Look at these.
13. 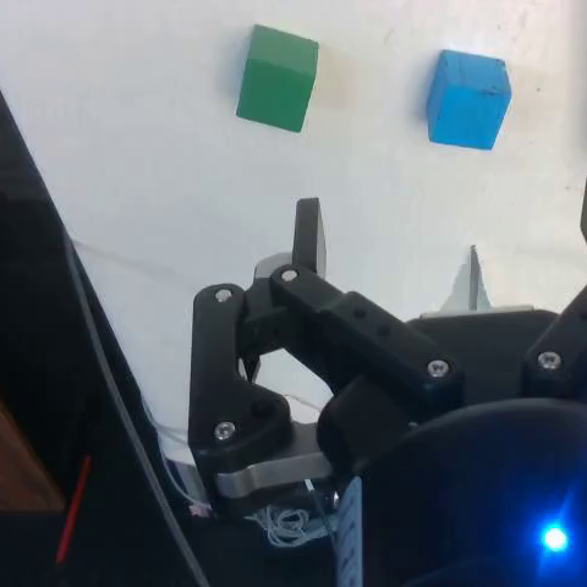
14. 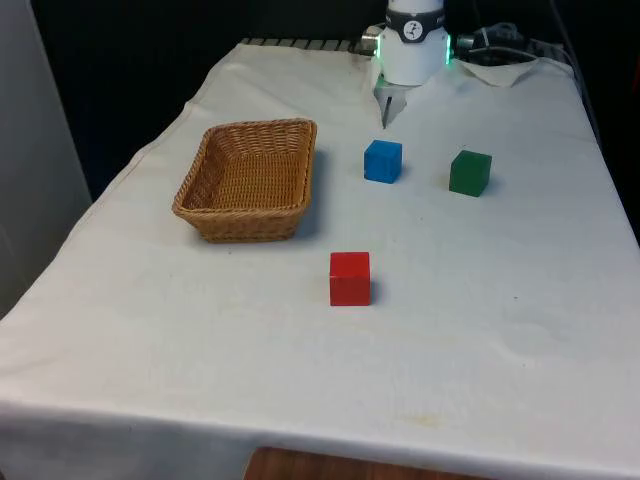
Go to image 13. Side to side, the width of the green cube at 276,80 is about 4.9 centimeters.
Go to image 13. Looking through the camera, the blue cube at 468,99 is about 53.5 centimeters away.
